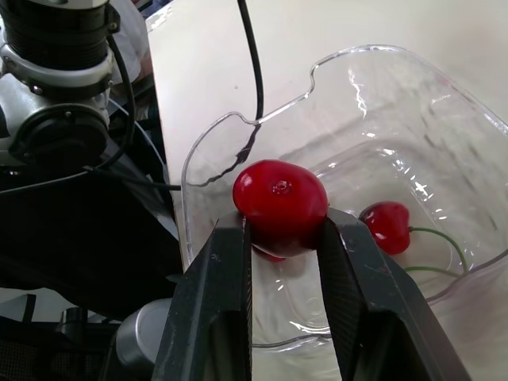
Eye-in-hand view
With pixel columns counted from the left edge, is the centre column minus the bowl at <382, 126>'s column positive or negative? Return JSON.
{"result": "negative"}

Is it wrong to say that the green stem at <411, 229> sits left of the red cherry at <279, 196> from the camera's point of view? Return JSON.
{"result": "yes"}

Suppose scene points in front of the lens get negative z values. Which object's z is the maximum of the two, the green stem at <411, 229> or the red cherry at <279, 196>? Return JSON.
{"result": "the red cherry"}

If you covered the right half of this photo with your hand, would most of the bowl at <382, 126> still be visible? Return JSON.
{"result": "no"}

